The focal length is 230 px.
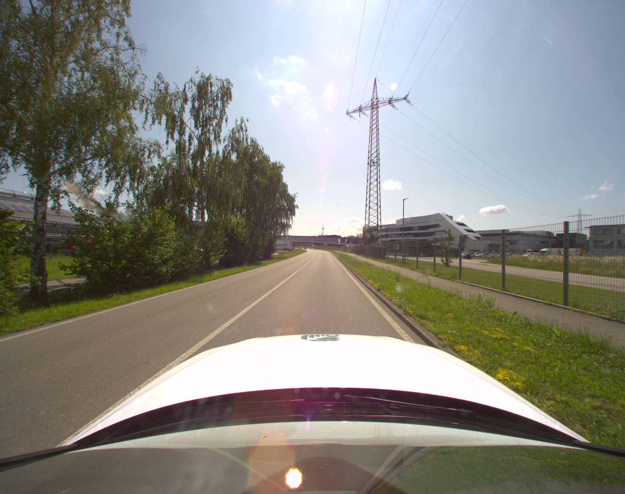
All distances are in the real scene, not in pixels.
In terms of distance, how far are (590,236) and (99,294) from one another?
14312mm

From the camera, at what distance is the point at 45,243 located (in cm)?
735

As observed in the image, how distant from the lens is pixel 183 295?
7.57m

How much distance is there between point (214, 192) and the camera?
15.8 m

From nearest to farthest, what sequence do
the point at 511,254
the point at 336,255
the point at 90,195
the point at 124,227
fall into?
the point at 511,254, the point at 124,227, the point at 90,195, the point at 336,255

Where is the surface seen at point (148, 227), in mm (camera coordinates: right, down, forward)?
(-7071, -768, 9817)

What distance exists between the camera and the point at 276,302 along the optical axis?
257 inches

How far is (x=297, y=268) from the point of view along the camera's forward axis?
58.5 ft

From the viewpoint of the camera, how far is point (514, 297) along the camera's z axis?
674 cm

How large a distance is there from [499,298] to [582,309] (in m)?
1.58

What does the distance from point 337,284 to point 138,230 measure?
8.41 meters

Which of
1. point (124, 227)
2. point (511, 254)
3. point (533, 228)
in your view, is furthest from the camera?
point (124, 227)

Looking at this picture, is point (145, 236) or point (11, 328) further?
point (145, 236)

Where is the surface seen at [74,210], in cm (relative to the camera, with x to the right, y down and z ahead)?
(-786, -112, 759)

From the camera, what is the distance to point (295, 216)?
41877 mm

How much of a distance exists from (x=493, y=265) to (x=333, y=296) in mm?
5839

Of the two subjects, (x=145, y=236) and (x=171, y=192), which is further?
(x=171, y=192)

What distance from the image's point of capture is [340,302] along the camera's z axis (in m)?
6.37

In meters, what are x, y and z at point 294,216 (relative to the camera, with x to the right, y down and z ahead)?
(-4.01, -5.14, 41.75)

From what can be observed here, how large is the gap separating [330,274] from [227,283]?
5.53 meters

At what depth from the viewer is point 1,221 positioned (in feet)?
18.8

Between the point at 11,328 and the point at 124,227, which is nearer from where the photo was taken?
the point at 11,328

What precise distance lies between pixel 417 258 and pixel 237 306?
494 inches
